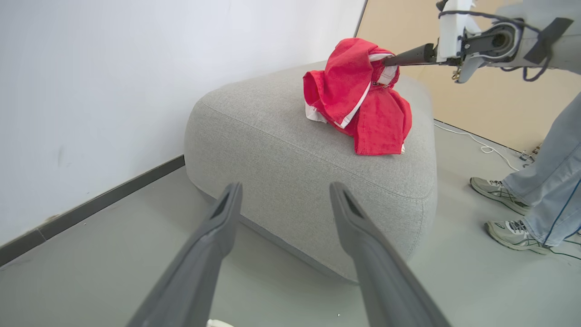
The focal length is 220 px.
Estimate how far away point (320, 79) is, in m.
0.40
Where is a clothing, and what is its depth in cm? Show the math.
Pixel: (352, 98)
Edges: (352, 38), (361, 154)
Span in pixels = √((361 - 352)² + (154 - 38)²) = 116 px
Real span ≈ 20.8 cm
Depth = focal length × real span / span in pixels = 220 × 20.8 / 116 = 39.4 cm
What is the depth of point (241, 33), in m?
0.75
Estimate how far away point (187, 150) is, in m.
0.55
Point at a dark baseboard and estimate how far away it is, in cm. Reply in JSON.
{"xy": [138, 183], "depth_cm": 68.1}
